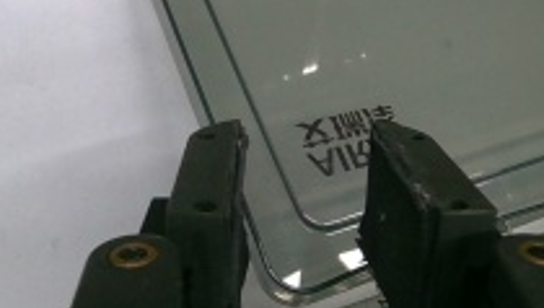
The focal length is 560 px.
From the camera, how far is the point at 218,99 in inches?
5.74

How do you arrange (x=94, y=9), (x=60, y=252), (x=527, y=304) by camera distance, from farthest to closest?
(x=94, y=9), (x=60, y=252), (x=527, y=304)

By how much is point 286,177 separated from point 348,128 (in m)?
0.024

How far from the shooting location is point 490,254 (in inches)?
2.96

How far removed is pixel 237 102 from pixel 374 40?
0.046m

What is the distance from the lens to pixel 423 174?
0.286 ft

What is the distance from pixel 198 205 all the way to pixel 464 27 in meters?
0.122

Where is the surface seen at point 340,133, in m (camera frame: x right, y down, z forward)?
(0.017, -0.005, 0.143)

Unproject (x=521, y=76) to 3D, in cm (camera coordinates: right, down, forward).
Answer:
(7.4, -2.3, 16.7)

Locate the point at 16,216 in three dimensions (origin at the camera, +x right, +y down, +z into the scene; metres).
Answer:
(-0.059, 0.014, 0.130)

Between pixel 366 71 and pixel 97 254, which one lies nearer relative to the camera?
pixel 97 254

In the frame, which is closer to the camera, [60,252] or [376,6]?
[60,252]

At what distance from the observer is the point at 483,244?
0.078 metres

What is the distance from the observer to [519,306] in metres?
0.065

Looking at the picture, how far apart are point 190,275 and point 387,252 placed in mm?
34

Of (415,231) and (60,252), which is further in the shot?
(60,252)

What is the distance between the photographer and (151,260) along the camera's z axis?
0.234 feet

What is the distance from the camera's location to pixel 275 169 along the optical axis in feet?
0.436

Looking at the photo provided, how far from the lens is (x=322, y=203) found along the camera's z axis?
0.432 feet

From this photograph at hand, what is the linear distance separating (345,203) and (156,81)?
0.059 meters

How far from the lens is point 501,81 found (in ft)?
0.542

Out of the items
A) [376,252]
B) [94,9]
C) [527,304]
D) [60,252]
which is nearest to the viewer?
[527,304]

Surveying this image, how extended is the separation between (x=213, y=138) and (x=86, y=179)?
0.161 feet
